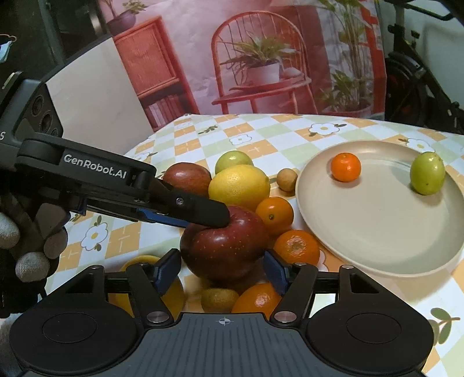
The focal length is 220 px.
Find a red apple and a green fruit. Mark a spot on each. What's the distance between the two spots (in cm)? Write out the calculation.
Red apple: pixel (223, 254), depth: about 12.8 cm
Green fruit: pixel (232, 157), depth: about 25.3 cm
Offset in the image plane: about 8.5 cm
Depth offset = 25.3 - 12.8 = 12.5 cm
Distance = sqrt(offset in the image plane^2 + depth offset^2) = sqrt(8.5^2 + 12.5^2) = 15.1 cm
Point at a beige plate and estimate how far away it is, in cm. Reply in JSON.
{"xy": [384, 228], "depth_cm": 16.0}
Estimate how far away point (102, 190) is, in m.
0.100
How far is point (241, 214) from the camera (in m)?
0.144
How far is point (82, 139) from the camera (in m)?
1.093
